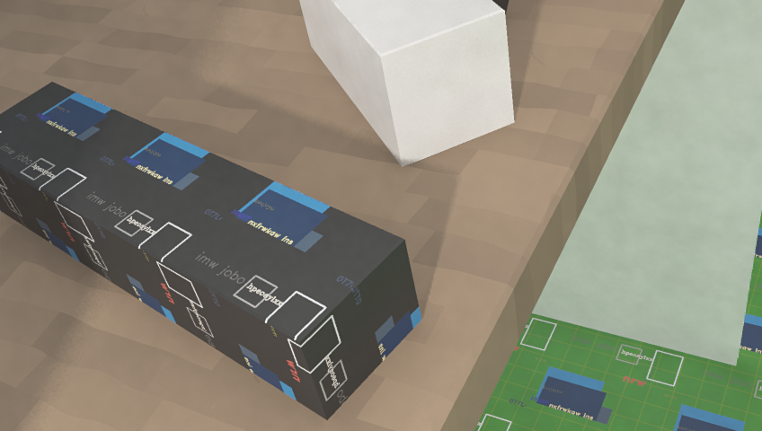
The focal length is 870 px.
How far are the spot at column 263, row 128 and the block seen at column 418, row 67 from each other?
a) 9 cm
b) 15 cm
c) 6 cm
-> a) 9 cm
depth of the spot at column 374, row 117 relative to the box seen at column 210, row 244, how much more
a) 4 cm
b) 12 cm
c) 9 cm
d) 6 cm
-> c) 9 cm
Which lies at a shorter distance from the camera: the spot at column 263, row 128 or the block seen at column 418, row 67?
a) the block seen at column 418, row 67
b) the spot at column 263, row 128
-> a) the block seen at column 418, row 67
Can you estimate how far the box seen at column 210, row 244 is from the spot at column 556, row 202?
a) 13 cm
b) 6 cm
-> a) 13 cm
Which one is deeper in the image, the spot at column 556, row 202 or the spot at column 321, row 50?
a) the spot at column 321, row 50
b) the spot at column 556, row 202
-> a) the spot at column 321, row 50
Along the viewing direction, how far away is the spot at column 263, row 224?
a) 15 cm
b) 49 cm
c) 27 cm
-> c) 27 cm
